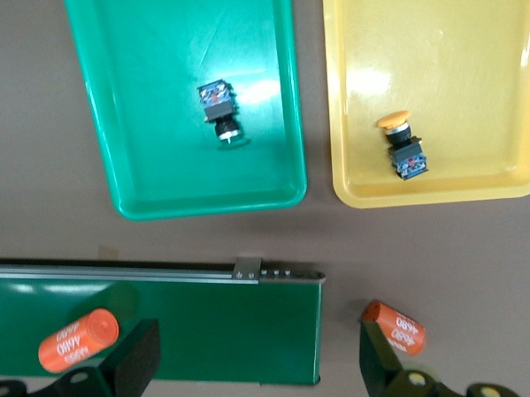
Q: If the photo were rotated a quarter turn clockwise, would the orange cap @ x=93, y=332 end up nearer the bottom or top?
A: Top
Q: If the robot was trying to centre the orange cap @ x=93, y=332, did its aim overshoot to the left?
A: No
